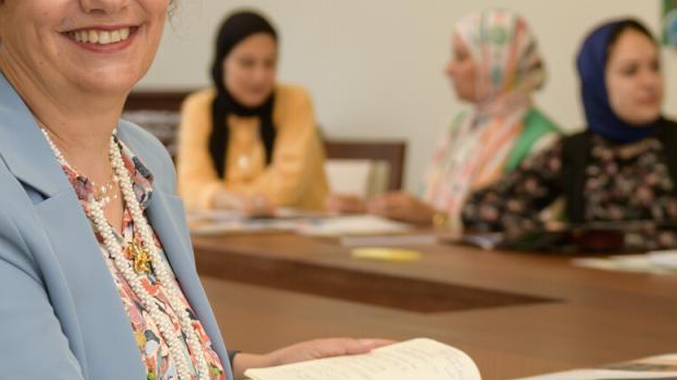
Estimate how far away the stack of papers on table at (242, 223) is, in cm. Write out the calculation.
Edge pixels: (188, 218), (312, 218)
True size ≈ 30.2 cm
Apparent size = 312 - 188 = 124 px
Focal length ≈ 1610 px
Depth = focal length * true size / apparent size = 1610 * 30.2 / 124 = 392.1 cm
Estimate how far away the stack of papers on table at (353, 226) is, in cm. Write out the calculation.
Edge pixels: (294, 230), (408, 225)
True size ≈ 26.8 cm
Apparent size = sqrt((408 - 294)^2 + (230 - 225)^2) = 114 px
Depth = focal length * true size / apparent size = 1610 * 26.8 / 114 = 378.5 cm
